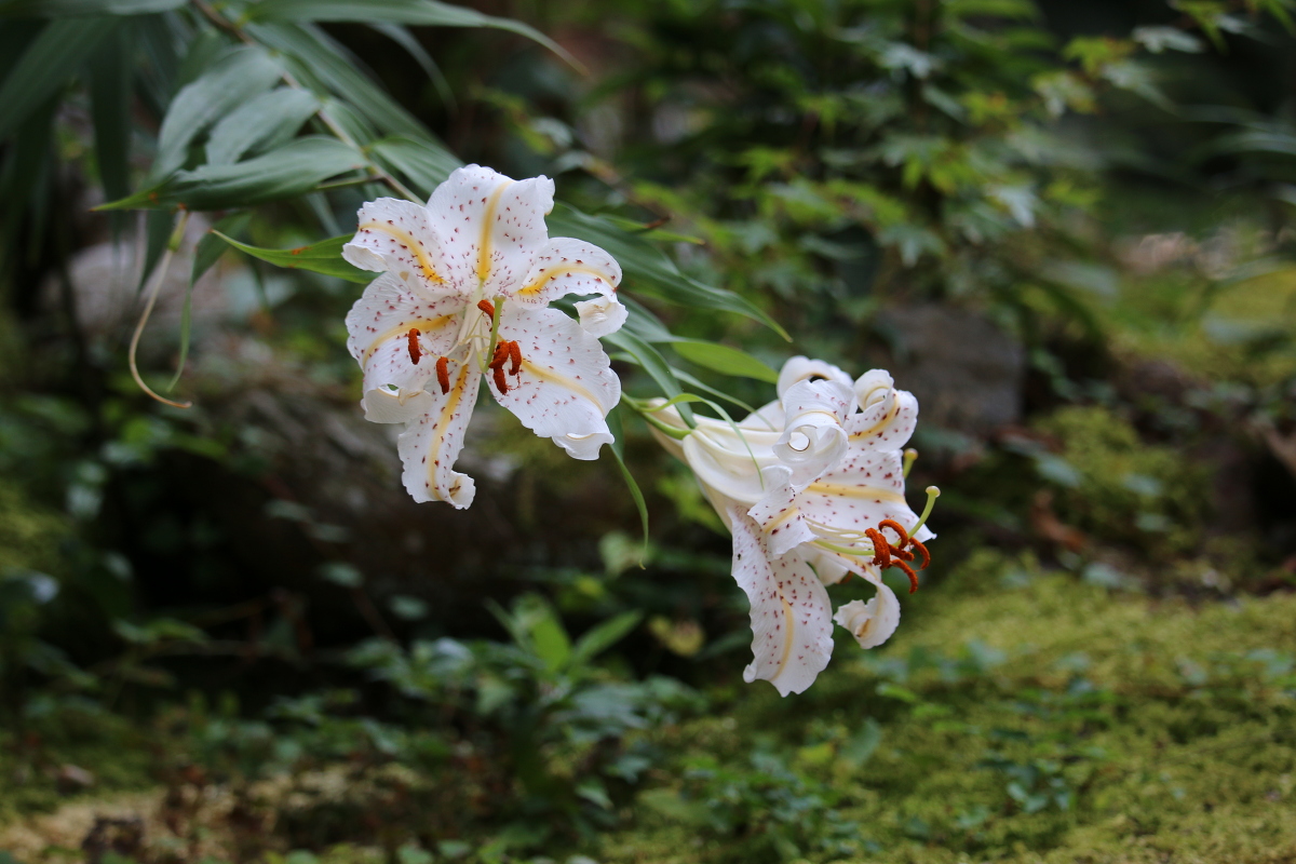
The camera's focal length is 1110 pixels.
[request] The lily petal at pixel x=780, y=611 — depth? No need to be exact. Tell me briefly.
[reply] Approximately 690 millimeters.
[request] How far from the camera would you say the white lily flower at pixel x=480, y=323 is? No need to be exact. Tell me briefly.
[reply] Maybe 672 millimeters.
[request] Estimate the true distance between the lily leaf at pixel x=650, y=267 and the white lily flower at pixel x=480, y=323. No need to be exact. Tell me briefly.
[reply] roughly 141 millimeters
[request] What's the spatial distance between the spot at x=381, y=223 and the lily petal at pixel x=780, y=611? No need to be exact. Tell me briefly.
[reply] 335 millimeters or so.
[request] Judging from the image, how far is the spot at x=834, y=558 from the bamboo-like leaf at pixel x=251, y=179? No need to be exact. Tell me briefly.
[reply] approx 434 millimeters
